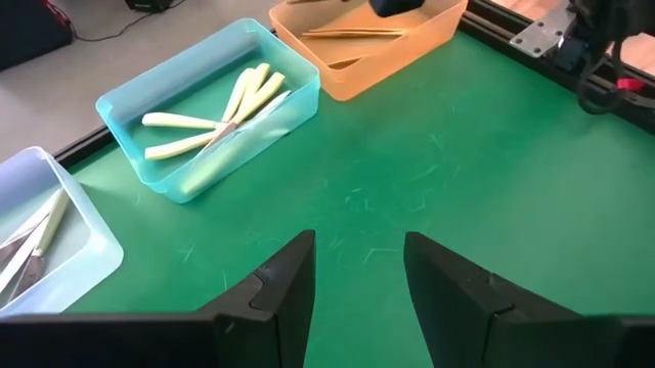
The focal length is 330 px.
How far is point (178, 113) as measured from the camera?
49.8 centimetres

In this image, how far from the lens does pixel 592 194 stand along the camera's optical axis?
379 millimetres

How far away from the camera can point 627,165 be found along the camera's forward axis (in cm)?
39.5

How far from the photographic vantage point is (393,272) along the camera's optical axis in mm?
355

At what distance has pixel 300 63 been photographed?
0.451 m

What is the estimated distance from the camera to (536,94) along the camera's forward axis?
1.514 ft

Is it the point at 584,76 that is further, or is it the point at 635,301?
the point at 584,76

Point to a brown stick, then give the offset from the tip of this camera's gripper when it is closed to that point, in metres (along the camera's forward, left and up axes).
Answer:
(352, 33), offset (0.439, -0.027, 0.275)

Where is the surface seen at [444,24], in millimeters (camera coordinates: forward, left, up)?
(488, -169, 242)

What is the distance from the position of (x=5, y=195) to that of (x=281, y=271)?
0.527 m

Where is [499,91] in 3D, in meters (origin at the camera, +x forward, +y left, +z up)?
(0.469, -0.242, 0.136)

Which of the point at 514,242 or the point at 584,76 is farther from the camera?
the point at 584,76

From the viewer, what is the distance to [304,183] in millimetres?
423

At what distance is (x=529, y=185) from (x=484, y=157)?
0.199 ft

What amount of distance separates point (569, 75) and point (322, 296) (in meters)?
0.443

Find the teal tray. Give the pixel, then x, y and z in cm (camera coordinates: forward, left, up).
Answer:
(194, 175), at (40.1, 16.4, 1.4)

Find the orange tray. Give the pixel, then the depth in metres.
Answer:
[410,56], 0.499 metres

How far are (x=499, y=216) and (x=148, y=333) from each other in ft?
1.321

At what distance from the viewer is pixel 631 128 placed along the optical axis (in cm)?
42.1
